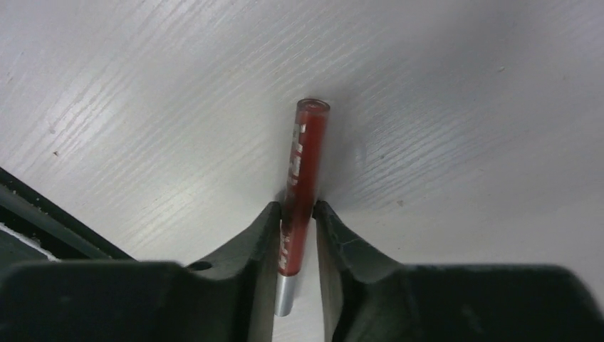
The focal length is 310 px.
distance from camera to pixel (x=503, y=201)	5.3 in
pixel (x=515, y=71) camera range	4.1 in
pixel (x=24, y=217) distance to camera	6.8 in
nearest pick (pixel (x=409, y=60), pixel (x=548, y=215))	Pixel (x=409, y=60)
